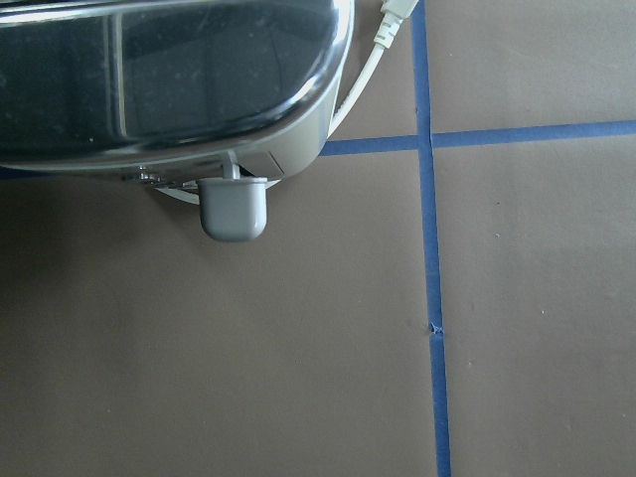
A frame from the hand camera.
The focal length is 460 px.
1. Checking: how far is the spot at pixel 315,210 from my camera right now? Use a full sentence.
Measured from the camera, the spot at pixel 315,210 is 0.327 m away.
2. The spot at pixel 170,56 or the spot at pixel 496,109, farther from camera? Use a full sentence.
As for the spot at pixel 170,56 and the spot at pixel 496,109, the farther away is the spot at pixel 496,109.
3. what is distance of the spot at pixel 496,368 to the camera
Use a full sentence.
The camera is separated from the spot at pixel 496,368 by 0.334 m.
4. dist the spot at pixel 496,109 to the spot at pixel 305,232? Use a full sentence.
The vector from the spot at pixel 496,109 to the spot at pixel 305,232 has a length of 0.159 m.
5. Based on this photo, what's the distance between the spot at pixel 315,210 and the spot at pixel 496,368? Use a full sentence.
The straight-line distance between the spot at pixel 315,210 and the spot at pixel 496,368 is 0.173 m.
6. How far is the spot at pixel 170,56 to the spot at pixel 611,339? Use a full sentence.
The segment joining the spot at pixel 170,56 and the spot at pixel 611,339 has a length of 0.347 m.
